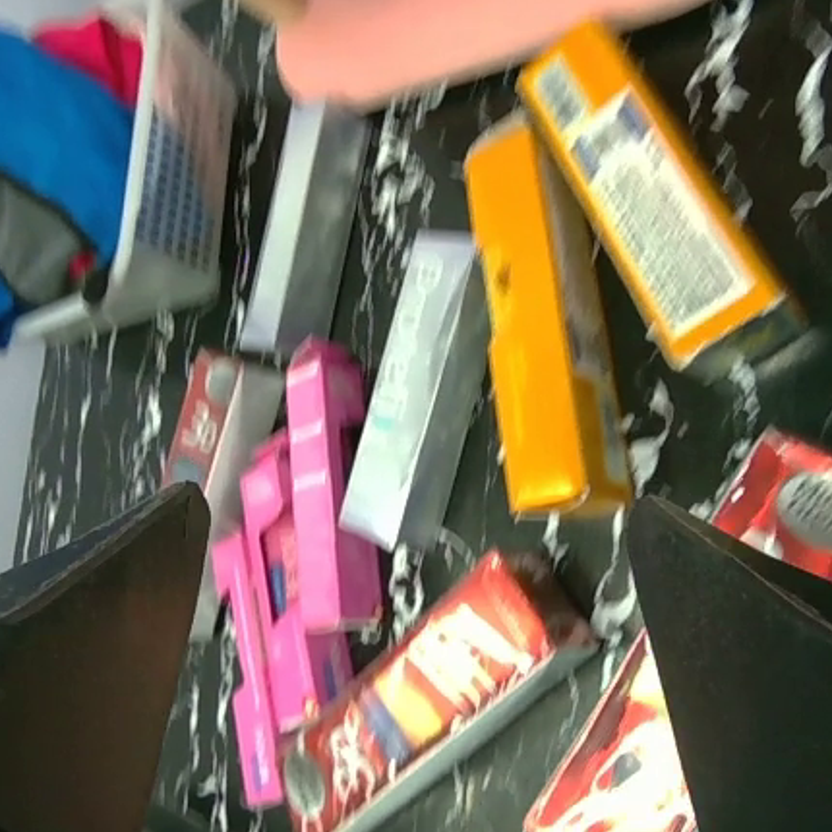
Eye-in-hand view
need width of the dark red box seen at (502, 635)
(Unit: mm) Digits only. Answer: 61
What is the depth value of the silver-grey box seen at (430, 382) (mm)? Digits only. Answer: 403
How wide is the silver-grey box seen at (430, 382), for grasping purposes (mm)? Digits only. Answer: 56
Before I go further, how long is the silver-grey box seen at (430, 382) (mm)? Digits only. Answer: 172
